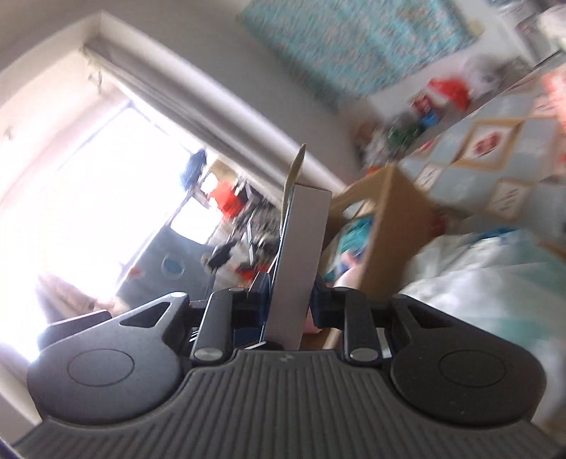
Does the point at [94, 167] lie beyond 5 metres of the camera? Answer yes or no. No.
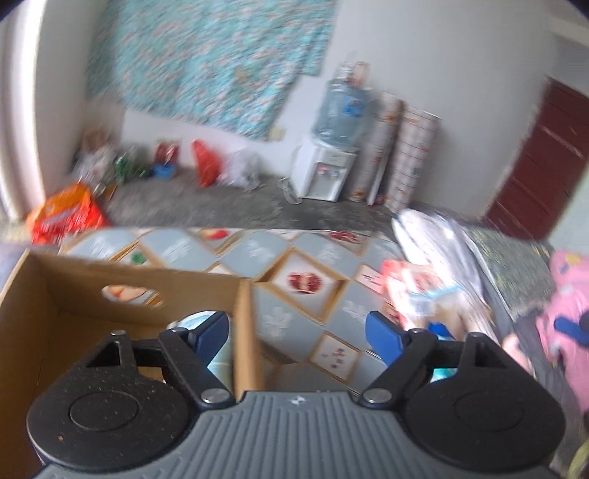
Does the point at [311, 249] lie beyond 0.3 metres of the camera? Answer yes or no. Yes.
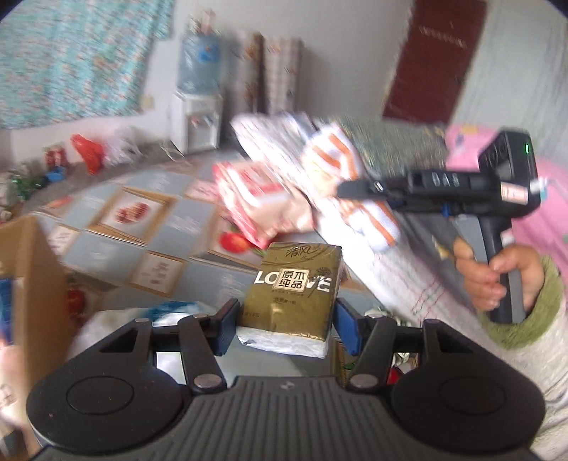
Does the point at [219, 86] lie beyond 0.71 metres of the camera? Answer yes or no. Yes.
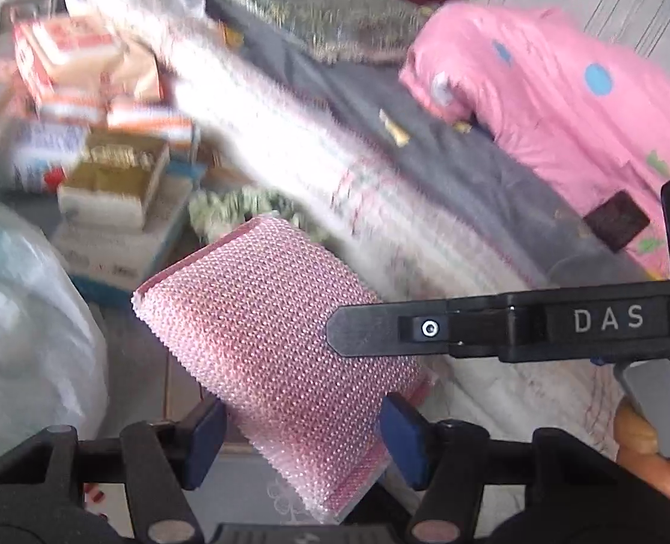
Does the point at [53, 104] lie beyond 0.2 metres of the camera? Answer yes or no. Yes.
